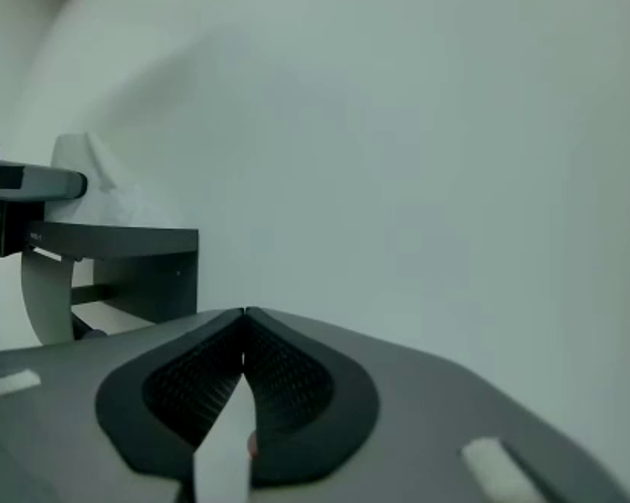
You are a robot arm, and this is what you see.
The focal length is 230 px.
For this image, determine the depth of the holder at pixel (136,264). Round it. Use a full sentence.
Answer:
The depth of the holder at pixel (136,264) is 9 inches.
Less than 4 inches from the camera: is that where the spot at (377,230) is? (Y/N)
Answer:
N
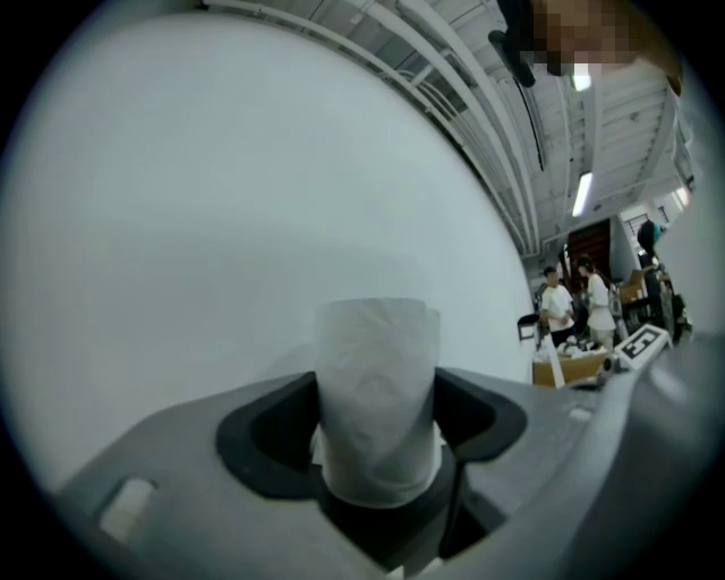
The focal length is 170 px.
For this image, determine the depth of the roll at pixel (377,391). Round it. Use a full sentence.
Answer:
The depth of the roll at pixel (377,391) is 3 inches.
Less than 5 inches from the camera: is that where the spot at (323,151) is? (Y/N)
Answer:
N
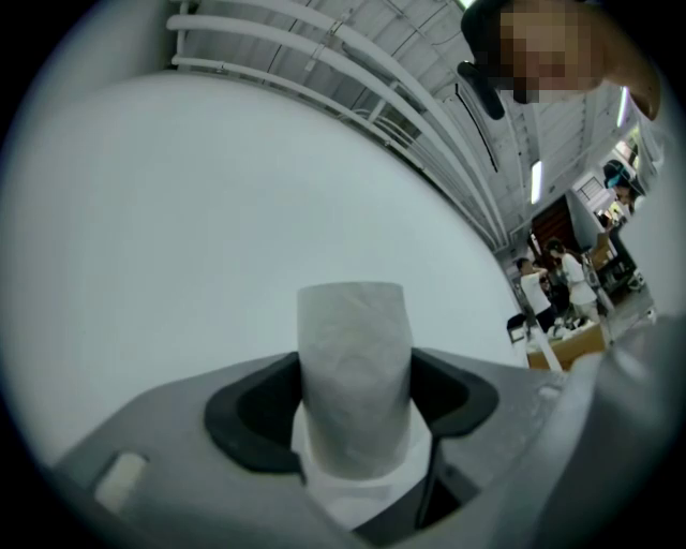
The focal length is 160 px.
For this image, determine the depth of the roll at pixel (353,385). Round it. Use a full sentence.
Answer:
The depth of the roll at pixel (353,385) is 3 inches.
Less than 30 inches from the camera: is that where the spot at (472,145) is? (Y/N)
Answer:
N
